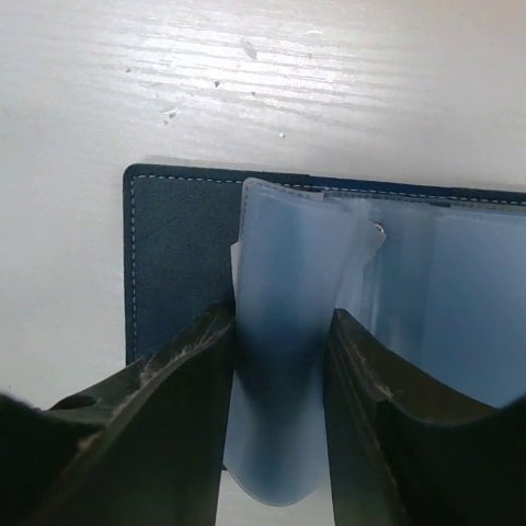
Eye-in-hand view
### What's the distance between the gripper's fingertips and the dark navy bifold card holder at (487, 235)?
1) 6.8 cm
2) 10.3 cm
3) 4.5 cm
1

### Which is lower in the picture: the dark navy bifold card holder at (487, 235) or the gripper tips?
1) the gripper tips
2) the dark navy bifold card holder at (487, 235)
1

